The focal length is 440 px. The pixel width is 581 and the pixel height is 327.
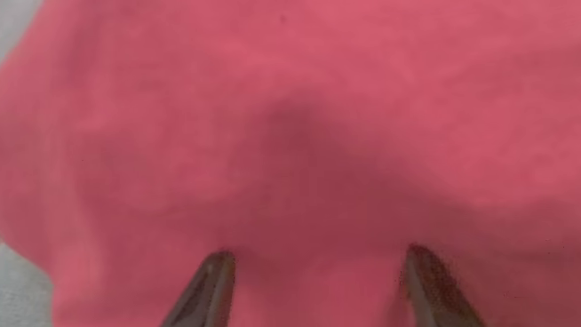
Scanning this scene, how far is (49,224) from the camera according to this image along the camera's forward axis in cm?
11.6

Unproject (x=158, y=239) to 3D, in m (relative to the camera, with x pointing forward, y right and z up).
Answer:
(0.102, -0.031, -0.018)

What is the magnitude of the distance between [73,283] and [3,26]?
0.960 metres

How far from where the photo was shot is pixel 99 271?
10.9 cm

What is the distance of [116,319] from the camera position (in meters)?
0.116

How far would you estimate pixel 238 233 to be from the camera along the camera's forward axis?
0.322 ft

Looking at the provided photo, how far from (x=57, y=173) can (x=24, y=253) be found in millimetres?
40

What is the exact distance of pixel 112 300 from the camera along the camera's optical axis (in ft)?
0.368

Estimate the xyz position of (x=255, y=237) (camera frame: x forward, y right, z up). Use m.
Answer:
(0.099, -0.008, -0.017)

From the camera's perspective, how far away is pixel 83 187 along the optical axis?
3.96 inches

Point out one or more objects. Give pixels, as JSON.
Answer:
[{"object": "red garment", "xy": [370, 64]}]

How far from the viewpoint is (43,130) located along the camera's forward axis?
0.102 meters

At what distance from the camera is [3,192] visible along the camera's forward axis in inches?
4.57
